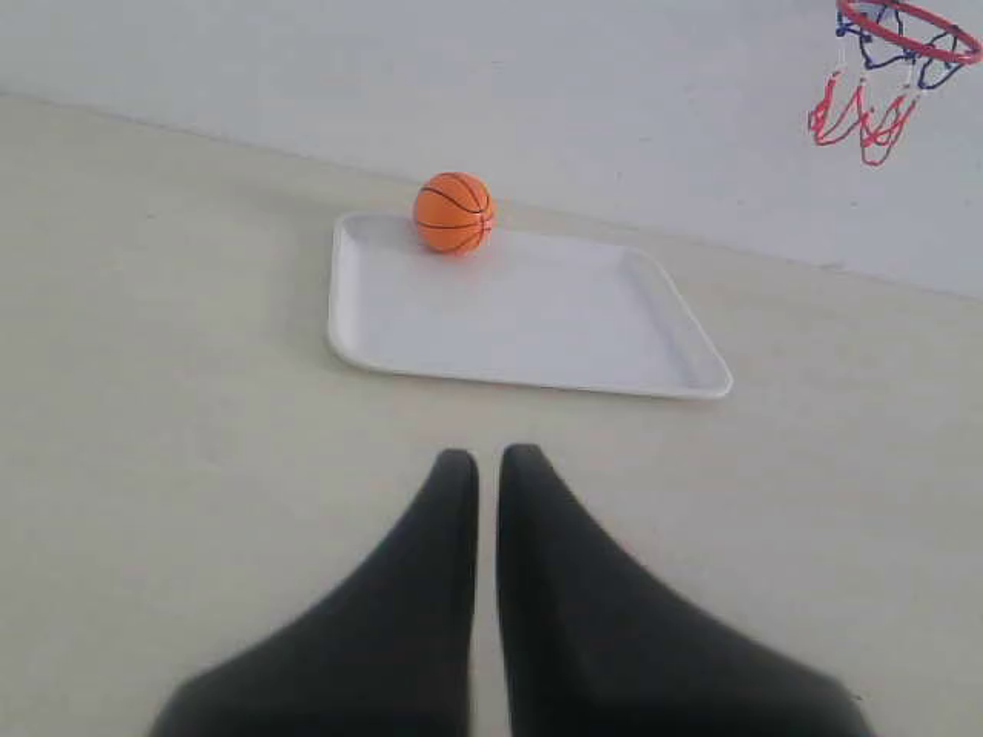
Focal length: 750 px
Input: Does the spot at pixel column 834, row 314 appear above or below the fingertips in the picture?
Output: above
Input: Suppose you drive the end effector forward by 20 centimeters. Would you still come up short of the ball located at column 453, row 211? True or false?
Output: true
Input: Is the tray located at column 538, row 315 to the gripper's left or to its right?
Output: right
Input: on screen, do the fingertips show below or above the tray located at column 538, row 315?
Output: below
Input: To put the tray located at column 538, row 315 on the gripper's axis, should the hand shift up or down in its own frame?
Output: down
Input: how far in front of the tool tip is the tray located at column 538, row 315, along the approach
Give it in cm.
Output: 39.2 centimeters
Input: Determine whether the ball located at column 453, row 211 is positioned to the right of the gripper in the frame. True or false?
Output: false
